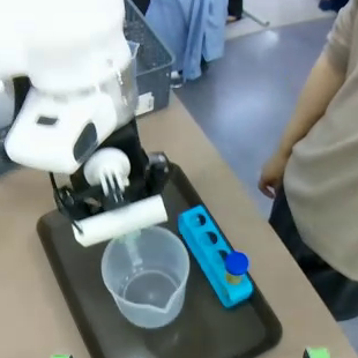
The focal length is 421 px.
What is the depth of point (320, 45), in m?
2.392
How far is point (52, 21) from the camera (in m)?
0.255
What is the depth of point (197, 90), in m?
2.141
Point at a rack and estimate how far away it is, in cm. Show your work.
Position in the image: (212, 252)
Edge pixels: (188, 210), (241, 300)
Apparent span = sqrt((241 - 188)^2 + (300 - 210)^2) = 104 px
Real span ≈ 17.2 cm
Distance = focal length * real span / apparent span = 421 * 17.2 / 104 = 69.6 cm
